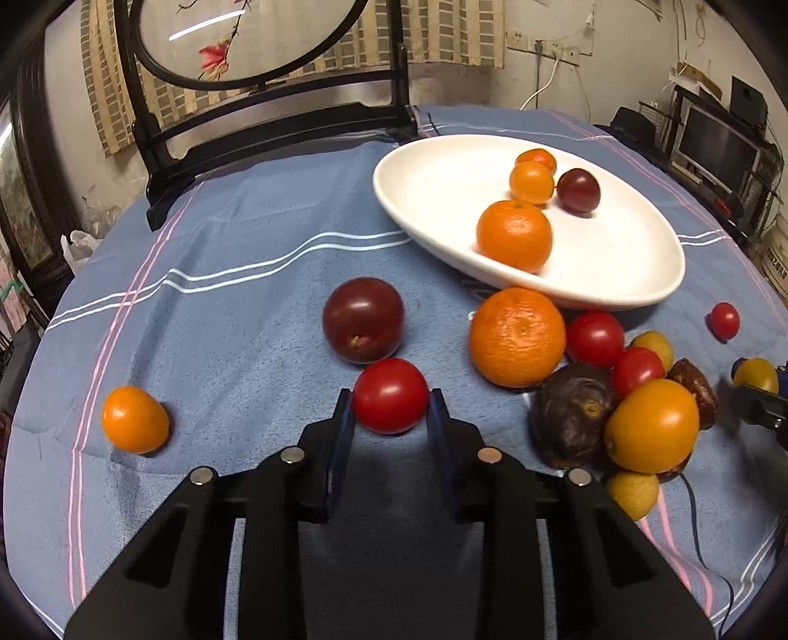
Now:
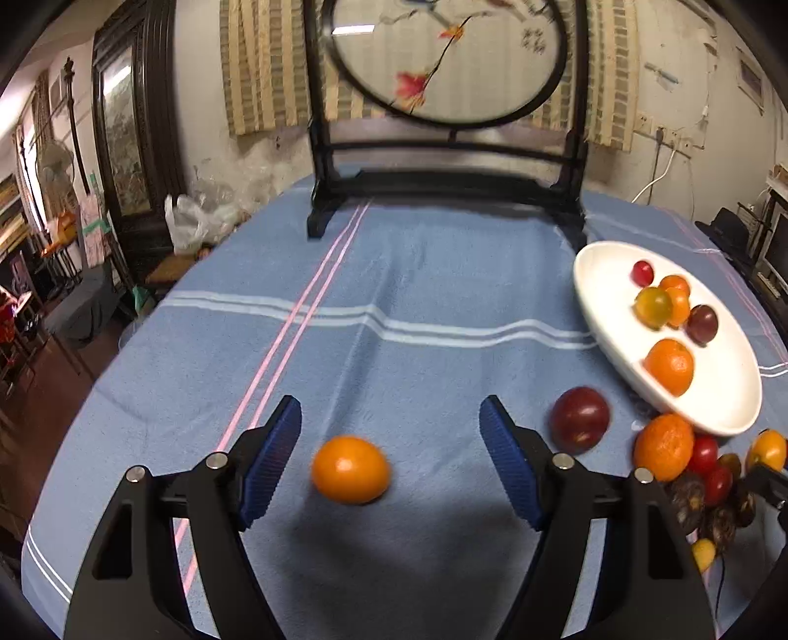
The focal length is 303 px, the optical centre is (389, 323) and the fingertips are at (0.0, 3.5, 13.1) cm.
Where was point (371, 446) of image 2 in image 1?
[145, 392]
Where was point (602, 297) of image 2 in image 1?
[420, 190]
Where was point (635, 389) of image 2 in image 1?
[465, 273]
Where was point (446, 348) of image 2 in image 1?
[240, 284]
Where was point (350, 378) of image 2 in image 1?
[146, 338]
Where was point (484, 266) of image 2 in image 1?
[300, 198]
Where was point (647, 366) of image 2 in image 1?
[480, 243]
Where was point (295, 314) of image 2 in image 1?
[125, 299]
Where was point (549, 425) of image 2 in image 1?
[327, 335]
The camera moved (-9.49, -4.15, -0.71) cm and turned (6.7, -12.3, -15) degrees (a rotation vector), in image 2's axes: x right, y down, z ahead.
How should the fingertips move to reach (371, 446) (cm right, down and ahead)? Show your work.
In image 1: (145, 392)
Lens distortion: too large to triangulate
Depth ~ 13.5 cm
Right of the camera ~ -0.9 cm
Down from the camera ~ 5.8 cm
From the fingertips = (right, down, depth) - fingertips = (-0.9, 5.8, 13.5) - (0.0, 3.5, 13.1) = (-0.9, 2.3, 0.4) cm
Would the fingertips close on that exact spot? no
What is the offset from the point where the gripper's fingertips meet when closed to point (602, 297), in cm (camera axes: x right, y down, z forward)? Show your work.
In image 1: (420, 190)
Lens distortion: too large to triangulate
Depth ~ 24.2 cm
Right of the camera ~ 20.7 cm
Down from the camera ~ -2.6 cm
From the fingertips = (right, down, depth) - fingertips = (20.7, -2.6, 24.2) - (0.0, 3.5, 13.1) = (20.7, -6.1, 11.1) cm
Would the fingertips close on that exact spot? no
